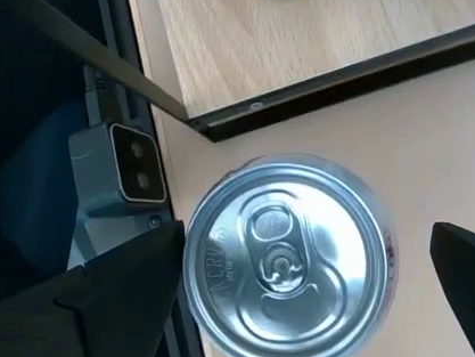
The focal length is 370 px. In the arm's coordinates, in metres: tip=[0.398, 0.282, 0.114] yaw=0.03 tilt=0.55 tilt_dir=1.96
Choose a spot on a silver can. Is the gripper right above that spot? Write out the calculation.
Silver can: pixel (288, 266)
Where the gripper would land: (309, 239)
Offset right in the image ≈ -0.004 m
Offset up in the image ≈ -0.007 m
Image right, in the arm's axes = (cos(yaw), sin(yaw)) = (cos(0.03), sin(0.03)) = (1.000, 0.030)
Image up, in the arm's axes = (-sin(yaw), cos(yaw)) = (-0.030, 1.000)
Move = offset right × image right + offset up × image up = -0.004 × (1.000, 0.030) + (-0.007) × (-0.030, 1.000) = (-0.004, -0.007) m
Target = tip + move = (0.398, 0.282) + (-0.004, -0.007) = (0.394, 0.275) m
Distance to move = √((-0.004)² + (-0.007)²) = 0.008 m
Lined up (within 0.02 m)? 0.008 < 0.02, so yes
